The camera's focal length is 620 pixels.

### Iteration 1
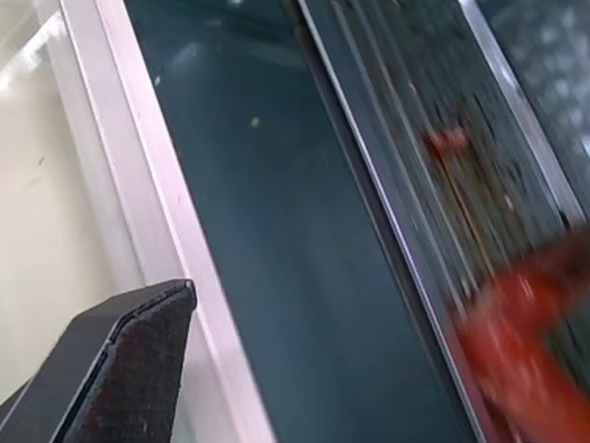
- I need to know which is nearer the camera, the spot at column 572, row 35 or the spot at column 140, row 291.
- the spot at column 140, row 291
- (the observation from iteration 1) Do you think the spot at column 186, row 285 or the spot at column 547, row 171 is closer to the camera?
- the spot at column 186, row 285
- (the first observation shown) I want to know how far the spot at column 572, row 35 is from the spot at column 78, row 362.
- about 33.1 cm

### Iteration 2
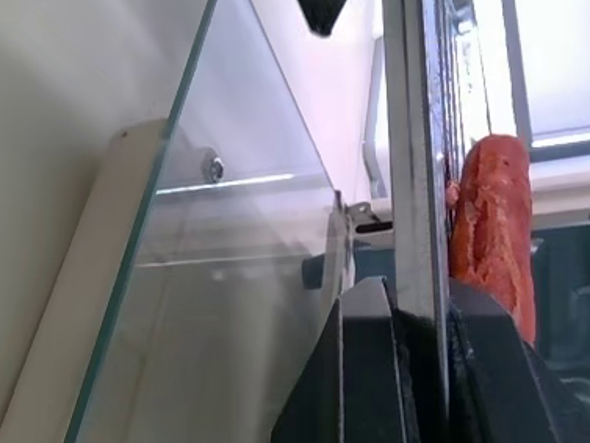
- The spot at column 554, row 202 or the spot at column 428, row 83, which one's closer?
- the spot at column 428, row 83
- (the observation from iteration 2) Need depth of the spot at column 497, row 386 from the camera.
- about 6.1 cm
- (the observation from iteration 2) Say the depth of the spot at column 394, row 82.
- about 9.4 cm
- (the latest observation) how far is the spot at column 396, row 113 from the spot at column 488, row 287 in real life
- about 3.0 cm
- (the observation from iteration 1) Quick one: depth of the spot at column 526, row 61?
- about 34.1 cm
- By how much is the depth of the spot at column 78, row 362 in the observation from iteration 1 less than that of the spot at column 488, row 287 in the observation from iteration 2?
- 2.2 cm
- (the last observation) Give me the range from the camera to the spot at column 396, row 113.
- about 9.2 cm
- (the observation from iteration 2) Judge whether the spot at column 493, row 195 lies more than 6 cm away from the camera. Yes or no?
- yes
